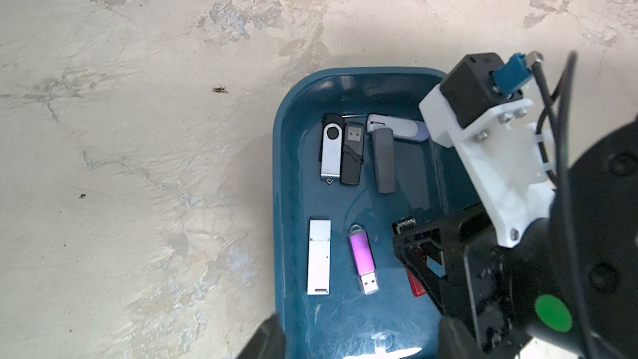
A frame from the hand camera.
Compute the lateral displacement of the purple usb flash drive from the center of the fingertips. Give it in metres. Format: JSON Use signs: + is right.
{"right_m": -0.007}
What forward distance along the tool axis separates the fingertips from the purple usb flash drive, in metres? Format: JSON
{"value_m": 0.158}
